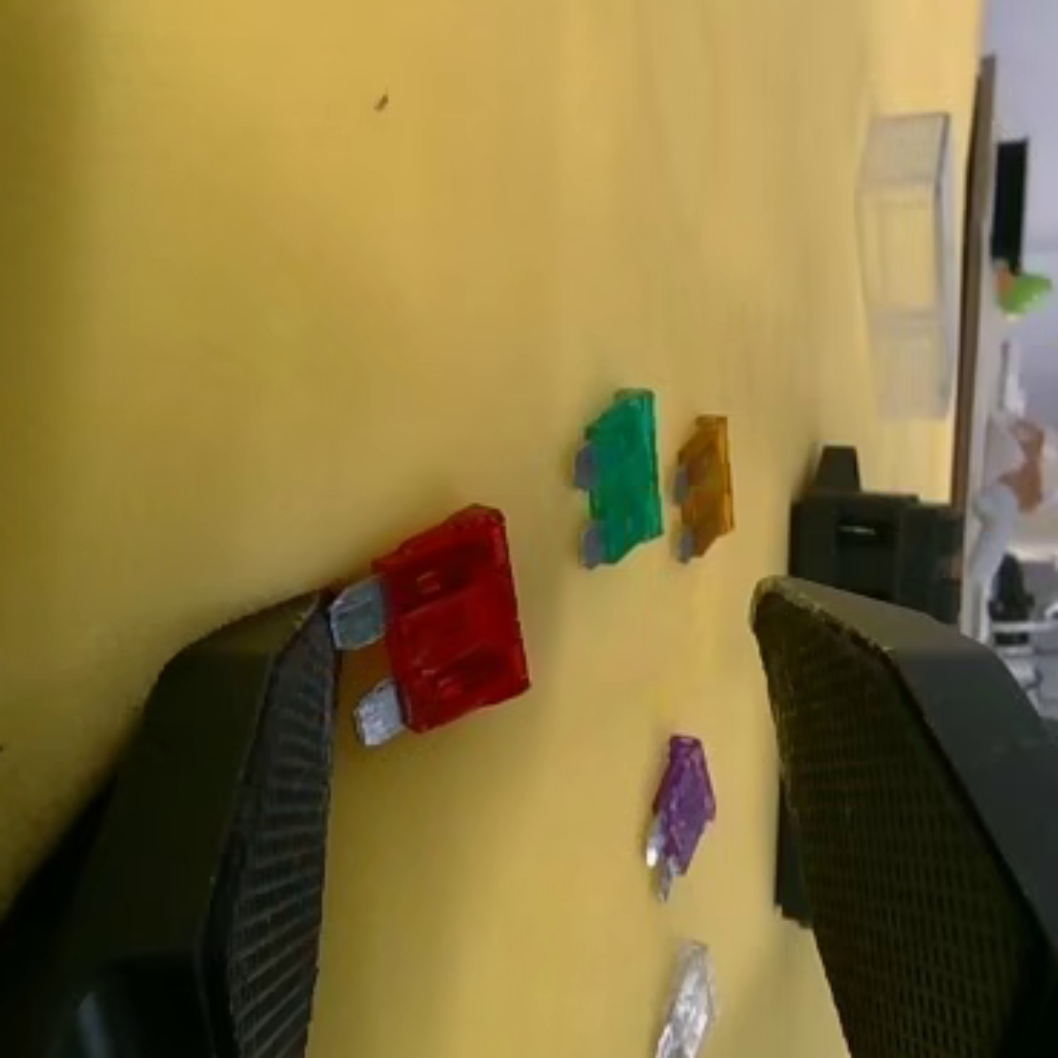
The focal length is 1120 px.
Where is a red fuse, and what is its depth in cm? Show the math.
Position in the image: (447, 622)
Opposite edges: (408, 542), (455, 717)
Size in pixels = √((455 - 408)² + (717 - 542)²) = 181 px
Real size ≈ 1.7 cm
Distance from the camera = focal length · real size / size in pixels = 1120 · 1.7 / 181 = 10.5 cm
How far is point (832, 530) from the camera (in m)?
0.25
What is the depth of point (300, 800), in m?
0.07
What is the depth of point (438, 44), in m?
0.10
